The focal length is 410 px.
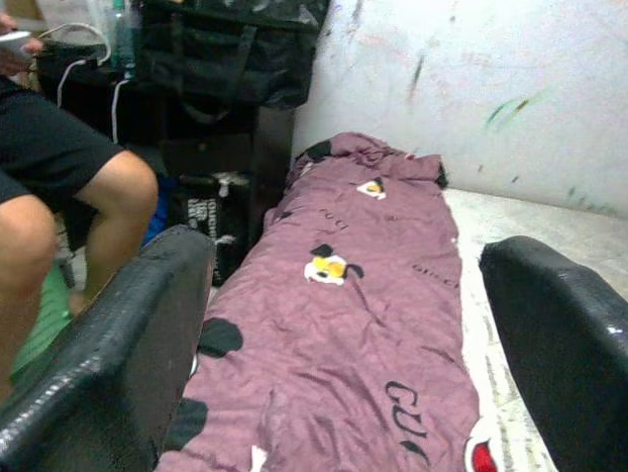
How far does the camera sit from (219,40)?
102.5cm

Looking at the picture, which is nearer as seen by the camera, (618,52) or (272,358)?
(272,358)

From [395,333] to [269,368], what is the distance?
21.3cm

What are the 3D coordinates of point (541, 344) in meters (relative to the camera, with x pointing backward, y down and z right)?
(-0.078, 0.021, 0.044)

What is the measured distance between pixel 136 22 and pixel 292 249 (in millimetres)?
928

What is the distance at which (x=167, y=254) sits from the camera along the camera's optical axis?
77 millimetres

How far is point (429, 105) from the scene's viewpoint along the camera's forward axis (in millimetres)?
1370

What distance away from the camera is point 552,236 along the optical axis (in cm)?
114.3

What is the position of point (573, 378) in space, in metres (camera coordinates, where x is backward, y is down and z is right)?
(-0.068, 0.024, 0.043)

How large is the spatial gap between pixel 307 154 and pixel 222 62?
484 millimetres

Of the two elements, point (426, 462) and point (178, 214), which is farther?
point (178, 214)

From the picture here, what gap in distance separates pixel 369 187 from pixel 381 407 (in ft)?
2.592

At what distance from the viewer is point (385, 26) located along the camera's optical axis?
1.310m

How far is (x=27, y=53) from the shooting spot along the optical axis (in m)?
0.841

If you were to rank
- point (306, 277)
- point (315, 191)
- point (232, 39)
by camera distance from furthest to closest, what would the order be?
1. point (315, 191)
2. point (232, 39)
3. point (306, 277)

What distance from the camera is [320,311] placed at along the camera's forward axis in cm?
69.2

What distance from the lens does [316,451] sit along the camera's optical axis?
418mm
